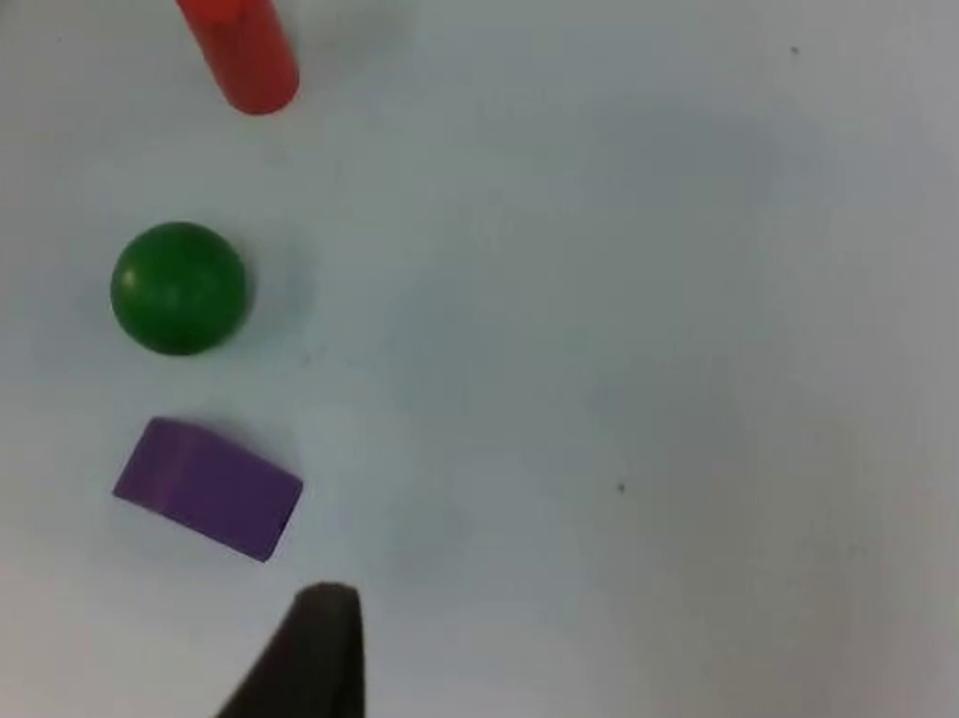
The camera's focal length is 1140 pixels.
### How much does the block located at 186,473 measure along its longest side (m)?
0.056m.

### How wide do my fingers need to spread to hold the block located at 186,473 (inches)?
1.1in.

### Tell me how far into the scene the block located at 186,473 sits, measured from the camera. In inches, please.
14.0in.

